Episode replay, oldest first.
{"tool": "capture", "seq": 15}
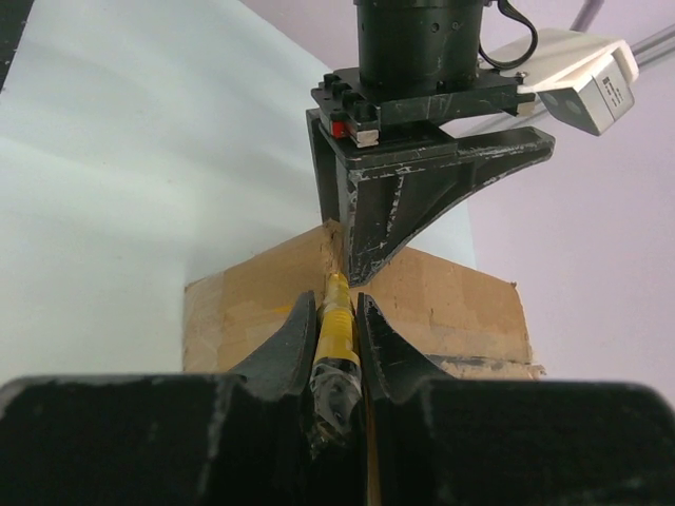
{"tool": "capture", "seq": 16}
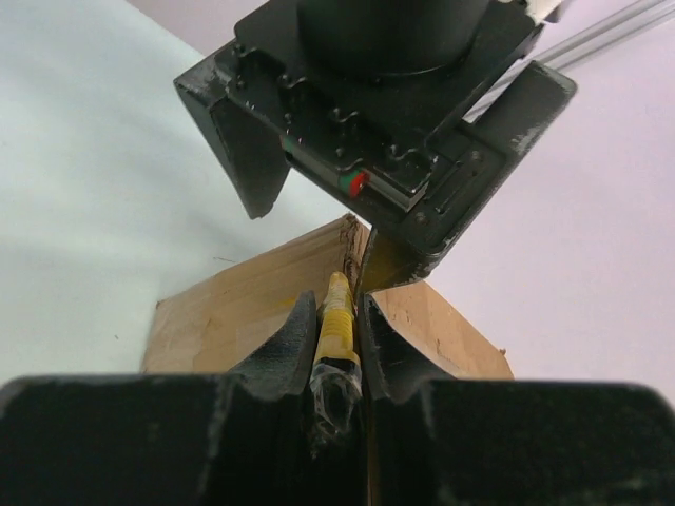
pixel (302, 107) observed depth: 129 mm
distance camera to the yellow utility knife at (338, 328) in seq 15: 107 mm
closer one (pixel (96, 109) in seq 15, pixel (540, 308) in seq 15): pixel (96, 109) in seq 15
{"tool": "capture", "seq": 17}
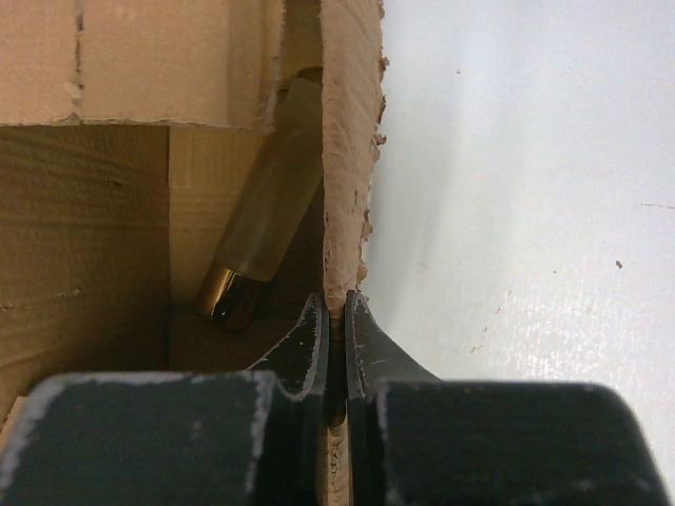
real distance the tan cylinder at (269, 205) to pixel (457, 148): 127 mm
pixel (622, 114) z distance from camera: 247 mm
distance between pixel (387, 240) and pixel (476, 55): 131 mm
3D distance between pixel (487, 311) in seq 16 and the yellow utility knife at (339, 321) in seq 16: 546 mm
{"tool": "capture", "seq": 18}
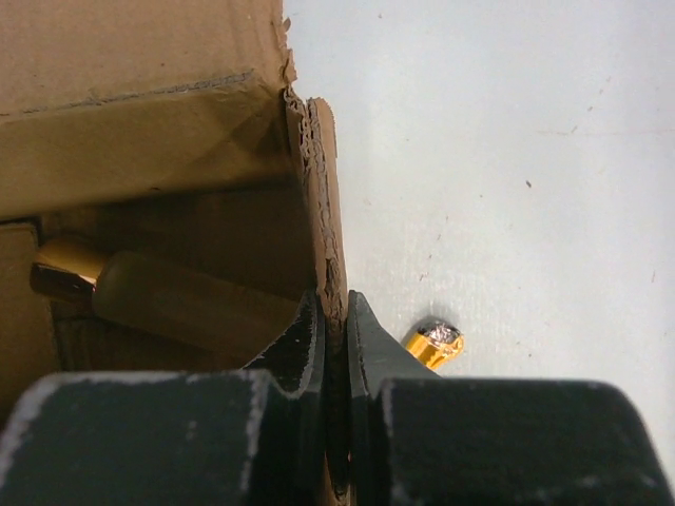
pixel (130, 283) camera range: 200 mm
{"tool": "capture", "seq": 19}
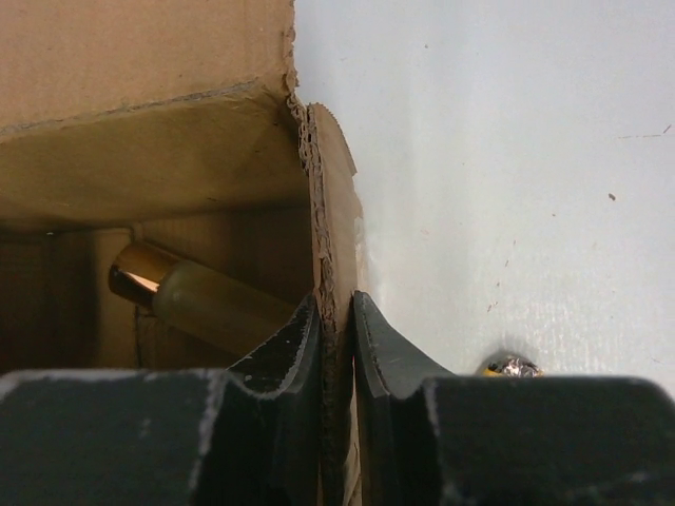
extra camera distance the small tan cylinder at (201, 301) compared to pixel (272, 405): 196 mm
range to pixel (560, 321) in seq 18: 308 mm
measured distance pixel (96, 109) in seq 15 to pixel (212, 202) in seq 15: 122 mm
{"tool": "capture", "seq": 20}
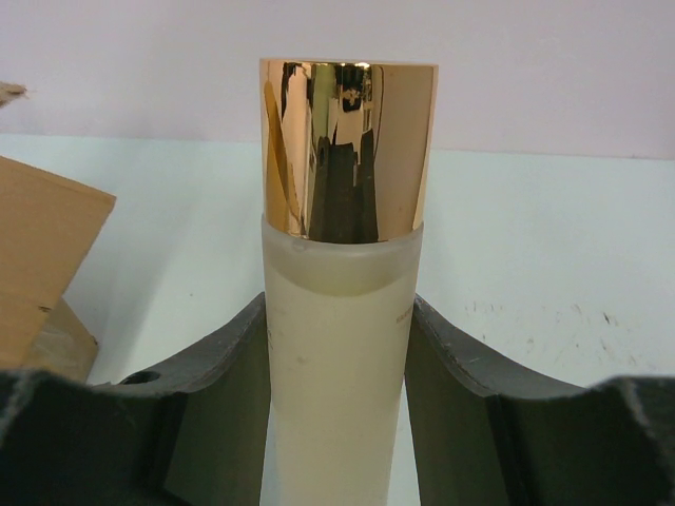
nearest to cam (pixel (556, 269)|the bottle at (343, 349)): the bottle at (343, 349)
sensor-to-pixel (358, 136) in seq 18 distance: 291 mm
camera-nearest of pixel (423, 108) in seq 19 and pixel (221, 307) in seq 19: pixel (221, 307) in seq 19
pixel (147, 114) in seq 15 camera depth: 377 mm
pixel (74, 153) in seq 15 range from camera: 323 mm
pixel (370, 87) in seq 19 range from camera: 296 mm
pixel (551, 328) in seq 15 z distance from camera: 644 mm
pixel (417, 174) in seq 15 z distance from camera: 197 mm
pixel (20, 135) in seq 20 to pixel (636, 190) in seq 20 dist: 732 mm
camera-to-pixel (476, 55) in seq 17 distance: 267 mm
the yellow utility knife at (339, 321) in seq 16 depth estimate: 112 mm
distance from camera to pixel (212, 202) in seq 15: 402 mm
